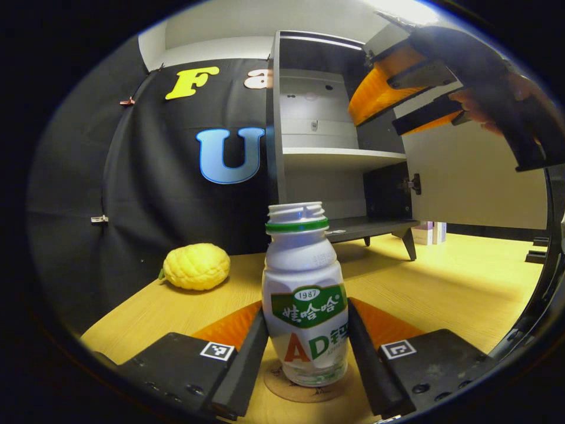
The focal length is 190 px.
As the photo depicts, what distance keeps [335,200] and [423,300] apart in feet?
1.583

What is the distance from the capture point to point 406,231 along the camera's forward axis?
436mm

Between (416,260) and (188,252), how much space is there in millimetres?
636

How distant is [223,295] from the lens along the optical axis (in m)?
0.397

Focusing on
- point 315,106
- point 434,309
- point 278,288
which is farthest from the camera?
point 315,106

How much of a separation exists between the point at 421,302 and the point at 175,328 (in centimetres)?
46.5

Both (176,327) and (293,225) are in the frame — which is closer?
(293,225)

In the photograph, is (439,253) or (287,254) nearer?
(287,254)

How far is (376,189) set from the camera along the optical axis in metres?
0.589

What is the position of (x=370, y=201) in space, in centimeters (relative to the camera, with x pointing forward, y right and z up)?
(63.6, 32.2, 4.4)

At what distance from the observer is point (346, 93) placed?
0.695m

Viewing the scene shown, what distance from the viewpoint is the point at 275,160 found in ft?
1.233

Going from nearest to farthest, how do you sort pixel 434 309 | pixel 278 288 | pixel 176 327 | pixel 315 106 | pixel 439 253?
pixel 278 288, pixel 434 309, pixel 176 327, pixel 439 253, pixel 315 106

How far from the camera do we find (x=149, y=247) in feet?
2.445

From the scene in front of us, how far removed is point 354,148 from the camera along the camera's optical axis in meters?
0.704

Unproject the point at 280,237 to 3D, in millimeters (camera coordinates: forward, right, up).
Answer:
(109, -1, -17)

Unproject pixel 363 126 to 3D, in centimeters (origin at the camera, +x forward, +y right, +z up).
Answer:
(63.7, 31.5, 39.8)

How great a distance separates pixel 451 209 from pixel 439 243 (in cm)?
38.2

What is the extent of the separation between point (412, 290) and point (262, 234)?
0.639 metres

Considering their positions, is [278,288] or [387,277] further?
[387,277]

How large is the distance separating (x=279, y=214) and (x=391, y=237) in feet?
2.784

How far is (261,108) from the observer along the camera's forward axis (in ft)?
2.699

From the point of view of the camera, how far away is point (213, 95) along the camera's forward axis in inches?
30.24
